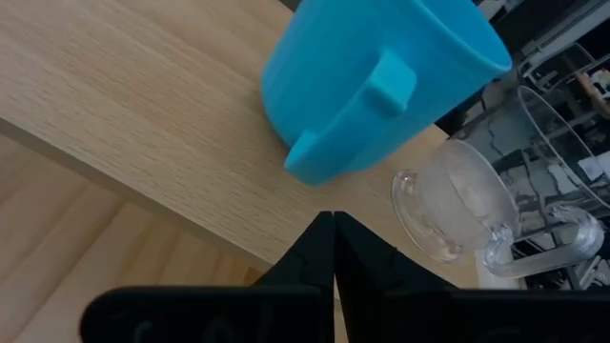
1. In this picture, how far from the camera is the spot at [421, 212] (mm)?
approximately 195 mm
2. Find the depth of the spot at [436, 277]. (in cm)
approximately 6.2 cm
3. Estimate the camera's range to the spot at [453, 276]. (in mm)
approximately 187 mm
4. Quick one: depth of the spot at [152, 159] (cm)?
approximately 12.1 cm
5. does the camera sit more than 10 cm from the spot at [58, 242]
yes
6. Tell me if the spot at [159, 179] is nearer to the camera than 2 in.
no
